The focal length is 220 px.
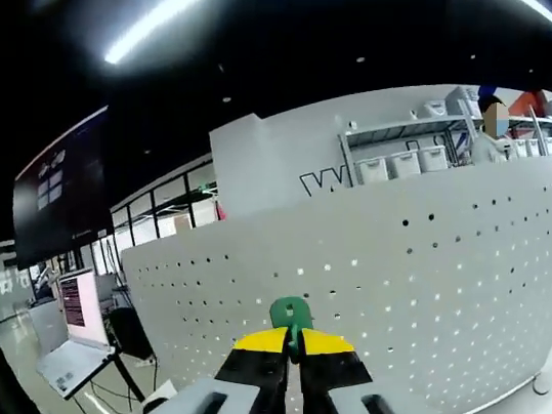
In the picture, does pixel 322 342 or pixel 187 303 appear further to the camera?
pixel 187 303

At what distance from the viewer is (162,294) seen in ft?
0.873

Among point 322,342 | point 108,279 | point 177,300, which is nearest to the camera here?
point 322,342

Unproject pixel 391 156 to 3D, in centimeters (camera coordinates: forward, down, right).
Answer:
(188.6, -52.5, 112.7)

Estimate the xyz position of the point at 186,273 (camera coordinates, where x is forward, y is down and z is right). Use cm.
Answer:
(24.5, 7.9, -11.2)

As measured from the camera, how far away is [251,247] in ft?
0.693

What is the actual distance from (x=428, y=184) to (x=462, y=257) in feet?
0.253

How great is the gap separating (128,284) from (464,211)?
0.484 metres

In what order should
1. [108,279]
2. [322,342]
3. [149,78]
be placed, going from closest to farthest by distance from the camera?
[322,342] → [149,78] → [108,279]

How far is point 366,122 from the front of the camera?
7.982 ft

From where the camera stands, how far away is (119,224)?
475.7 centimetres

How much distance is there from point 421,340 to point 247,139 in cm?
294.5

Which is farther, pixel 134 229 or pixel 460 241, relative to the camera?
pixel 134 229

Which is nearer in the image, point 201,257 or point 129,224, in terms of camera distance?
point 201,257

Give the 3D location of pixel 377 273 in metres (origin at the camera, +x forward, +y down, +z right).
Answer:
(0.170, 0.057, 0.089)

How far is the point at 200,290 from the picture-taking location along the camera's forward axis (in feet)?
0.780

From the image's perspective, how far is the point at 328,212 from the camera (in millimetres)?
185

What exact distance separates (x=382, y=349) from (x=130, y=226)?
577.1 cm

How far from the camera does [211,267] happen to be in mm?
230

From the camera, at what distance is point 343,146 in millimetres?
1952

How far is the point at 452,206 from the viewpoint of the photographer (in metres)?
0.146

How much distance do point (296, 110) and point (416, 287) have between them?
9.607 ft

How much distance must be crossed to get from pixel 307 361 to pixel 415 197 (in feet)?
0.514
